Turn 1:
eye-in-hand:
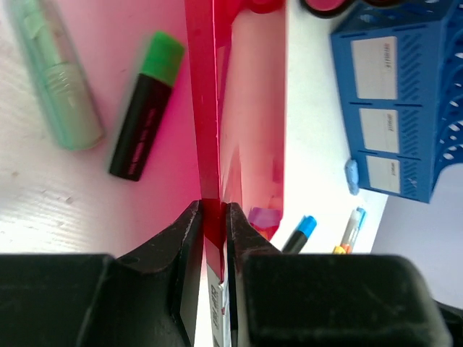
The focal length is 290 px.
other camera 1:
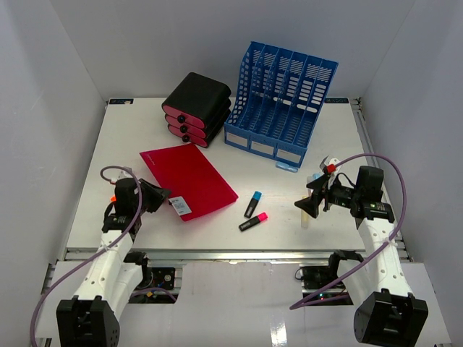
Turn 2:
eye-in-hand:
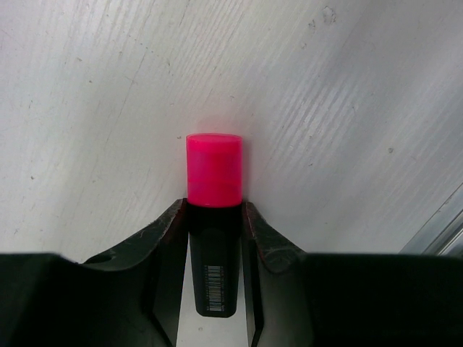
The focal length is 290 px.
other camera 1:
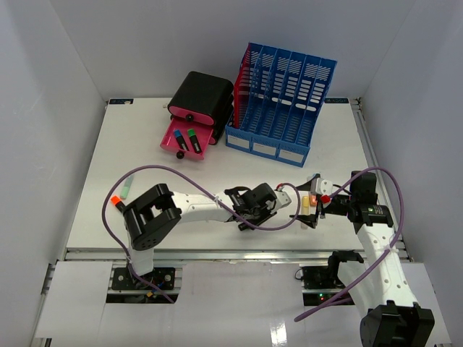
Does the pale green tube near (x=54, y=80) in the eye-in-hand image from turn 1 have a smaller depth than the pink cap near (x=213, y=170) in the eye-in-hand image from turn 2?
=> No.
